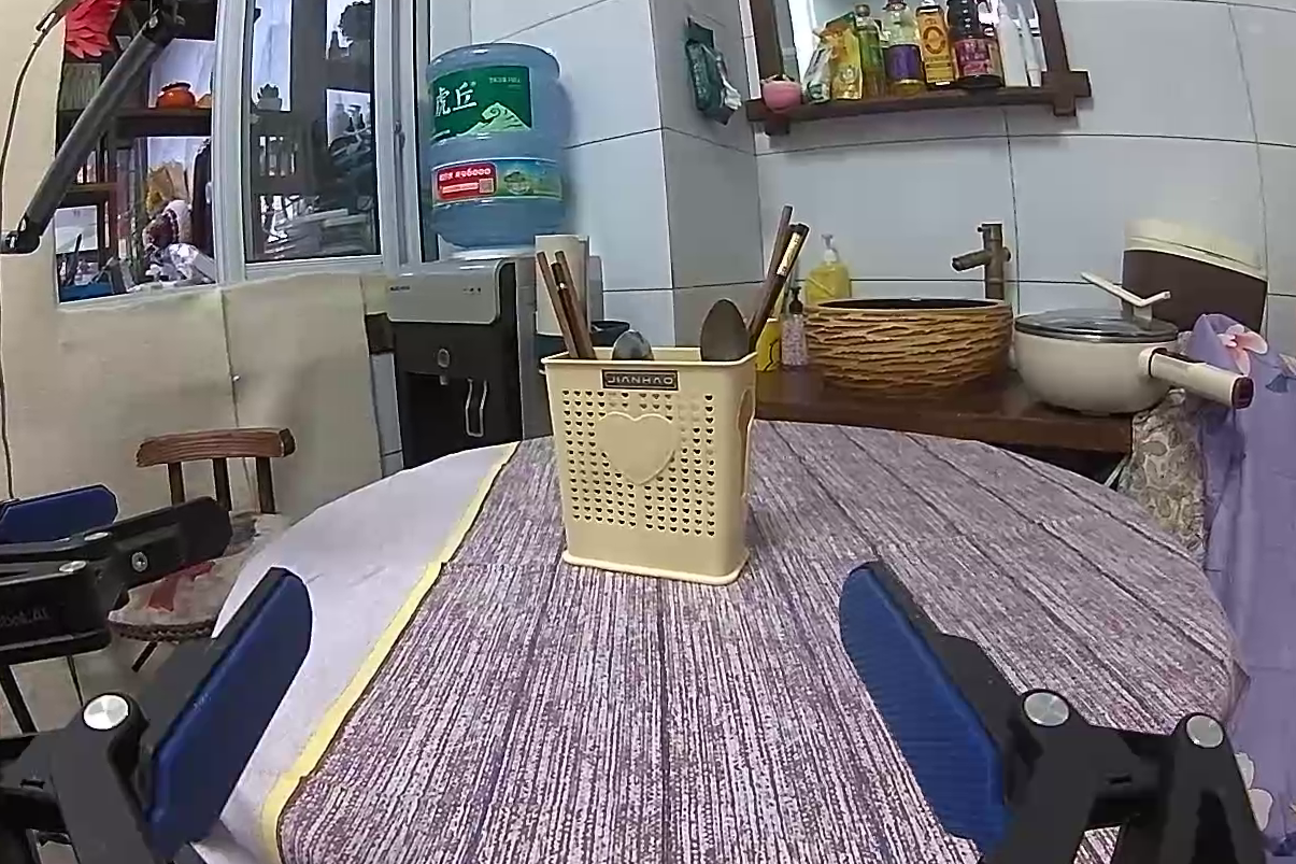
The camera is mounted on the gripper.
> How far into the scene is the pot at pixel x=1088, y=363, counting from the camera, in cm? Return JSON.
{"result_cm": 69.1}
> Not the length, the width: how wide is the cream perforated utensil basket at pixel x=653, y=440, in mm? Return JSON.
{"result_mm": 135}
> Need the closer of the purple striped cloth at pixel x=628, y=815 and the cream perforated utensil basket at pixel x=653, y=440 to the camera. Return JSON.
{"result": "purple striped cloth"}
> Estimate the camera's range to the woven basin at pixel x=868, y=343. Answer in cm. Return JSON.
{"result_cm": 94.7}
